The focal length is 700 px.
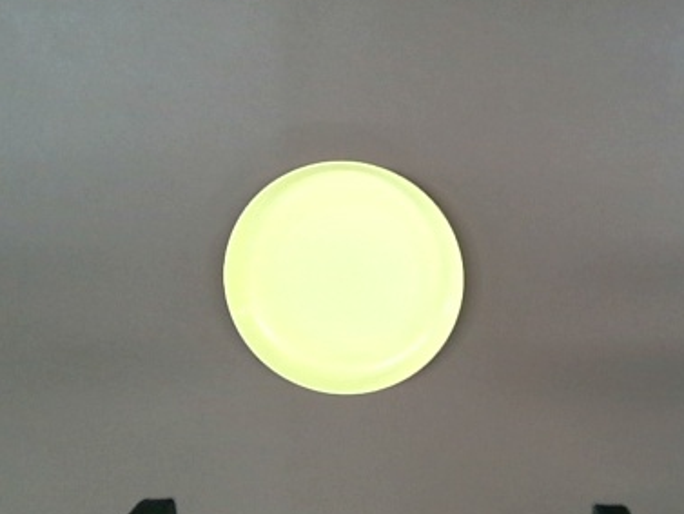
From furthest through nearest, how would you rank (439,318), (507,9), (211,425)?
(211,425), (439,318), (507,9)

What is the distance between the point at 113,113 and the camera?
22.21 inches

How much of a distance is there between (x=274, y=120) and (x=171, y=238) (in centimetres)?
12.5

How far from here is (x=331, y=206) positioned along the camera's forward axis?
552mm

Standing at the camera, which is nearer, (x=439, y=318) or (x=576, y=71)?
(x=576, y=71)

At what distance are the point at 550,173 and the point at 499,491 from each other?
27.2 cm

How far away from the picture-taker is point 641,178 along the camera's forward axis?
521mm

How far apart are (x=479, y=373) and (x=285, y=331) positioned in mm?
161

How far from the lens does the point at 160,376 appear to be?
60.1 centimetres

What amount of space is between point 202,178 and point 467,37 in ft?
0.76

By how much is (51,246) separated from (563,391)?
0.43m

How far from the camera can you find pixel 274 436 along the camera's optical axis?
599 millimetres

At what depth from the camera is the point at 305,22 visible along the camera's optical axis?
533 millimetres

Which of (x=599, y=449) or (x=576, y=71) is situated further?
(x=599, y=449)

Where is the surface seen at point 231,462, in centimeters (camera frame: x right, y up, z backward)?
(-9.2, -17.4, -60.8)

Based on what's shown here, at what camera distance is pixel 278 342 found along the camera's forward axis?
0.58 m

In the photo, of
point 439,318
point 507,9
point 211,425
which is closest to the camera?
point 507,9

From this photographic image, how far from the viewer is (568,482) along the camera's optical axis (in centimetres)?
57.4

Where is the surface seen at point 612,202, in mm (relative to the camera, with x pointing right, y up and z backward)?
(211, 43, -527)

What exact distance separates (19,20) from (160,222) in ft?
0.59

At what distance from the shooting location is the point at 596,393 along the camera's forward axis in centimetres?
55.7

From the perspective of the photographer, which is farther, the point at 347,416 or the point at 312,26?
the point at 347,416

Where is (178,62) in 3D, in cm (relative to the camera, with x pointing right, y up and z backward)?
(-12.1, 14.6, -55.1)
